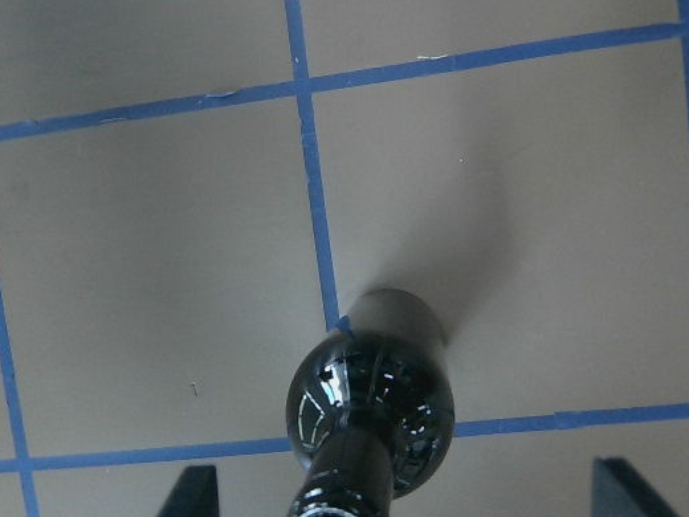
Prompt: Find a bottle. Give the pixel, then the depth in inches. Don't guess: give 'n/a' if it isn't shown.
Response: (372,394), 9.3 in

